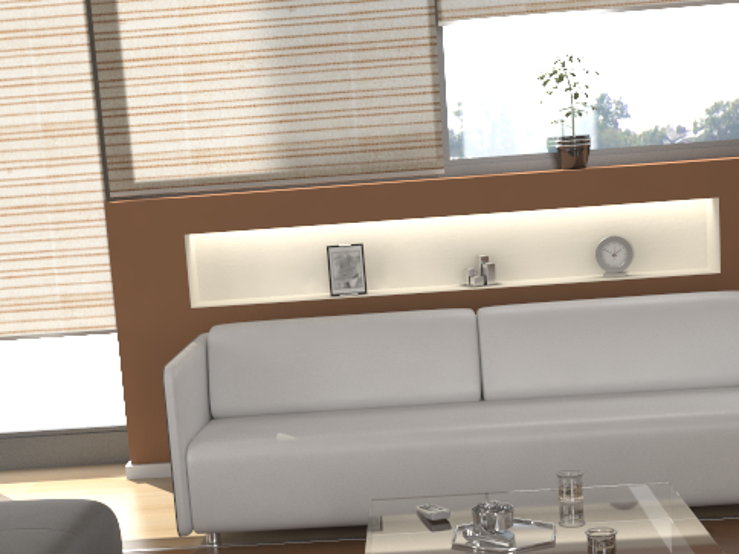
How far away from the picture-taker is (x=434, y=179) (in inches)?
230

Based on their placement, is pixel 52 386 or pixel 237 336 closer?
pixel 237 336

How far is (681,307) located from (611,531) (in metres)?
2.02

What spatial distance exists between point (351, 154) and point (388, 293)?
0.61 m

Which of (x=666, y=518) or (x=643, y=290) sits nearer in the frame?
(x=666, y=518)

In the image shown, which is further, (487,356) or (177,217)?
(177,217)

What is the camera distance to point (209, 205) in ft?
18.9

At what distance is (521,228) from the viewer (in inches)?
235

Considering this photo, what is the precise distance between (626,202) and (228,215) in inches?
65.7

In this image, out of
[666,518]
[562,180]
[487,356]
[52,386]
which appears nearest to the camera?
[666,518]

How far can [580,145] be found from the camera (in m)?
5.77

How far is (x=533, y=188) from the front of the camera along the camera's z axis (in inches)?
225

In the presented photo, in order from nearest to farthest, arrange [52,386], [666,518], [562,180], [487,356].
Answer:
1. [666,518]
2. [487,356]
3. [562,180]
4. [52,386]

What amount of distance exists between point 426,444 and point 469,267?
1.54 metres

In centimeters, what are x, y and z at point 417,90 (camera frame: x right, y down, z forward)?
(20, -78, 577)

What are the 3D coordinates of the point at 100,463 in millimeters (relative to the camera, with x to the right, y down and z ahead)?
(-1247, 860, 6192)

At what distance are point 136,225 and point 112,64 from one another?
2.23 feet

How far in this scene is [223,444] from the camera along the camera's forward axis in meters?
4.66

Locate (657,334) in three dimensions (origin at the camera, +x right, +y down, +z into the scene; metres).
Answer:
(1.09, 0.22, 5.16)

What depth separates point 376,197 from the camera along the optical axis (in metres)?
5.73

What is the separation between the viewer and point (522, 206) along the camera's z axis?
5.72 metres

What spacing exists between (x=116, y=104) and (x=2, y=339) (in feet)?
3.75

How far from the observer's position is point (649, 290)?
226 inches
